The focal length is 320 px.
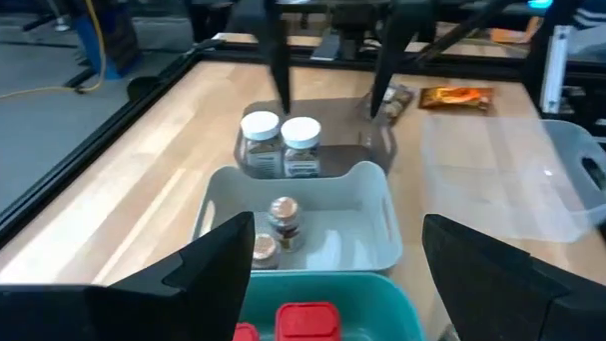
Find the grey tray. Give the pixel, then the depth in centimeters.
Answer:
(372, 152), 50.2 centimeters

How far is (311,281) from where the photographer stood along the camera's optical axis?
0.909 ft

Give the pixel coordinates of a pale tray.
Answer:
(379, 250)

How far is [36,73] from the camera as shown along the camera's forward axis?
2.800 meters

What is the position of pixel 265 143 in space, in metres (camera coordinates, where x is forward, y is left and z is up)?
(0.387, 0.046, 0.032)

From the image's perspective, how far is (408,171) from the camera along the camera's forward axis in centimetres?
47.8

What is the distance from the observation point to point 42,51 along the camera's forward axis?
3147mm

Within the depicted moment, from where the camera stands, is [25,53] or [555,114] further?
[25,53]

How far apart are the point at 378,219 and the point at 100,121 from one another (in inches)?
94.76

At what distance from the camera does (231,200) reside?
0.393 meters

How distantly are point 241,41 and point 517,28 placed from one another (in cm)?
74.9

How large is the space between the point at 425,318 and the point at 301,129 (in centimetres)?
23.7

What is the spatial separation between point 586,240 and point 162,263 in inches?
19.08

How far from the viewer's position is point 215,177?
36.2 centimetres

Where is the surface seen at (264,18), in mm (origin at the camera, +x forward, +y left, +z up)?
(210, 26, 99)

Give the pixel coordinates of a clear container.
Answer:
(578, 178)

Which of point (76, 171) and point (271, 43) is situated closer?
point (271, 43)

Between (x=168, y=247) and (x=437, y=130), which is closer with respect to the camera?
(x=168, y=247)

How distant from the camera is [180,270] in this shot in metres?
0.065

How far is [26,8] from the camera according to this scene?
349.1 centimetres
